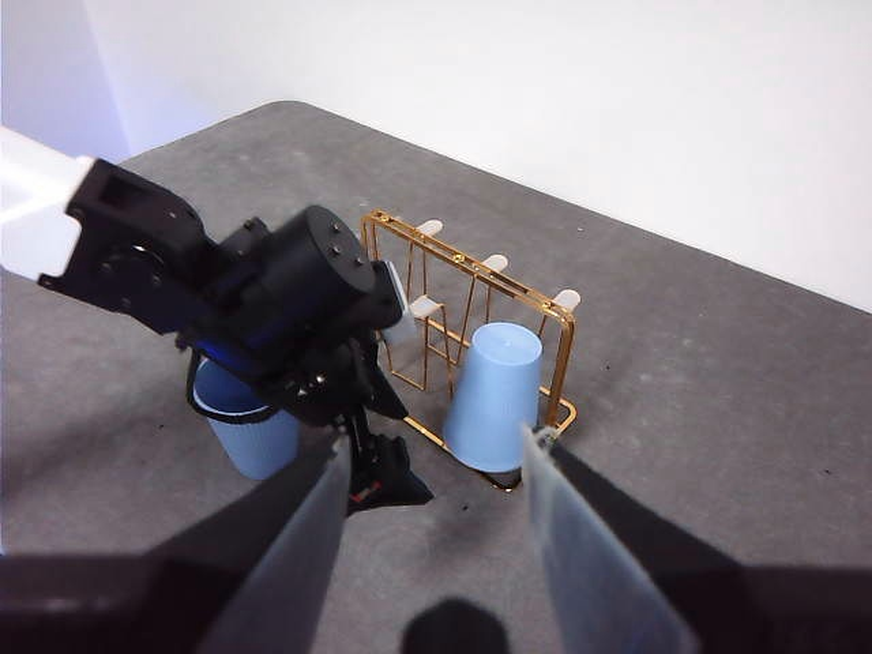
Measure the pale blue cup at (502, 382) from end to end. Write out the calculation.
Physical span ≈ 12.6 cm
Endpoints: (476, 467), (520, 325)
Span in pixels = √((520 − 476)² + (467 − 325)²) = 149 px
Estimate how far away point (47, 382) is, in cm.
61.8
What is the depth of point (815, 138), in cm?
68.8
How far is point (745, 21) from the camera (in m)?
0.66
